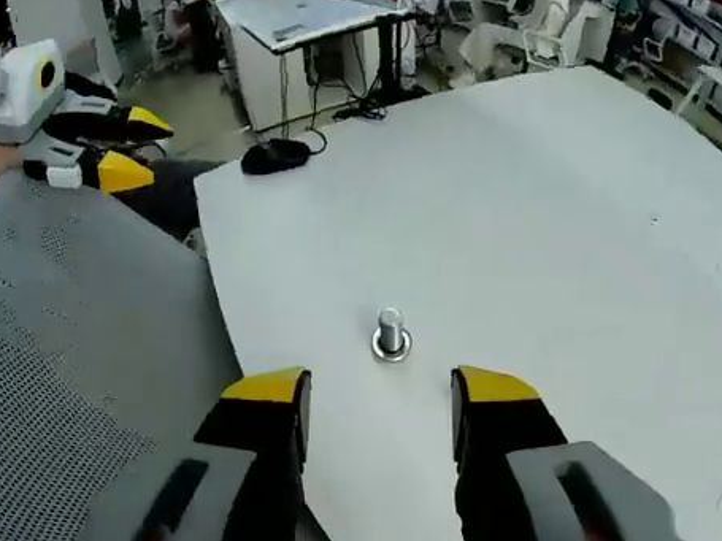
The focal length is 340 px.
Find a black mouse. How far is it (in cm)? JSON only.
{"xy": [270, 156], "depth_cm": 48.8}
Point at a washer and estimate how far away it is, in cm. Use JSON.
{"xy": [389, 351], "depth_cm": 29.4}
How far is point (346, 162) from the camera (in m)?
0.502
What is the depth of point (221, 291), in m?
0.352
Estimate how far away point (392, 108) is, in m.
0.622
